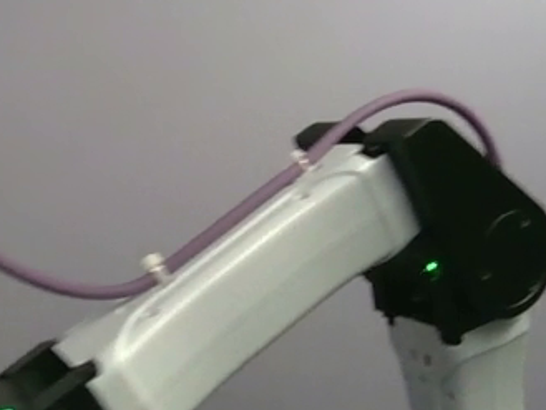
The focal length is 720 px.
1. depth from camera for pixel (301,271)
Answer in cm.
It's 34.5 cm away.
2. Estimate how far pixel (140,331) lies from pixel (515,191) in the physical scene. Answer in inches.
7.8 in or so.
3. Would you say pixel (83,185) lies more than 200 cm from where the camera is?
No.
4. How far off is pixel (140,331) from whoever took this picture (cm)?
It's 30.4 cm away.
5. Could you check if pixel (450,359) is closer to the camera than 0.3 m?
No.
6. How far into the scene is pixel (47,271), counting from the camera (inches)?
36.9 in from the camera.
